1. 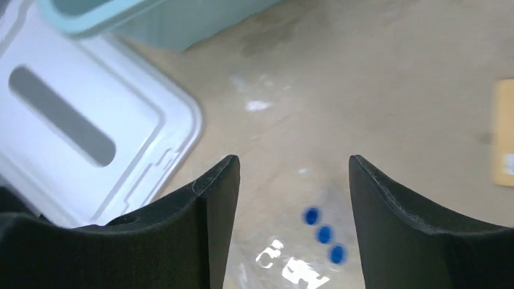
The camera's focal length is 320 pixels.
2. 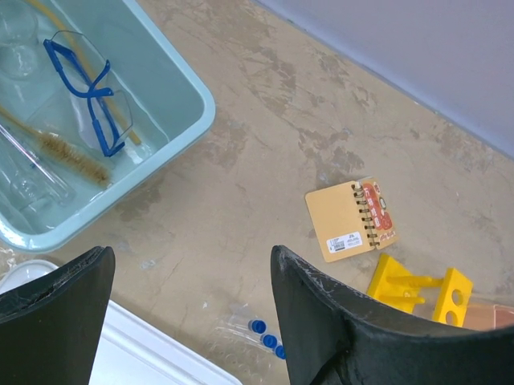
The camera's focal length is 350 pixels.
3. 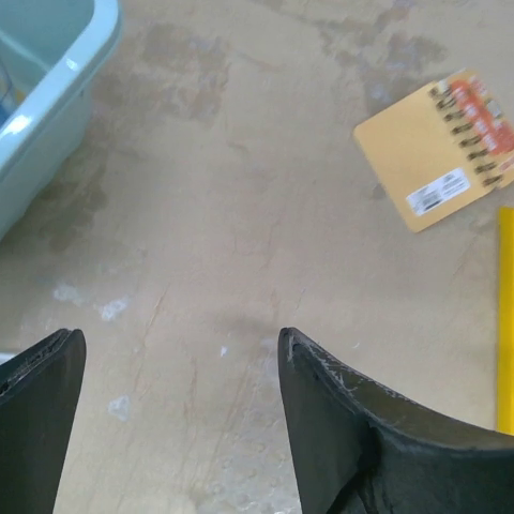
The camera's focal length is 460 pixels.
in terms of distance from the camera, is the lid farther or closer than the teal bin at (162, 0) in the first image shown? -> farther
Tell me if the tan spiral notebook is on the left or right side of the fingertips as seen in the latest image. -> right
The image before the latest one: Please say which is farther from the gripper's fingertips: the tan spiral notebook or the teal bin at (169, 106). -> the tan spiral notebook
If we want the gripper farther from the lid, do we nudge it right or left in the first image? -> right
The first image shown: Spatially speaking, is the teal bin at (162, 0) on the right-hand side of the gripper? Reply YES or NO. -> NO
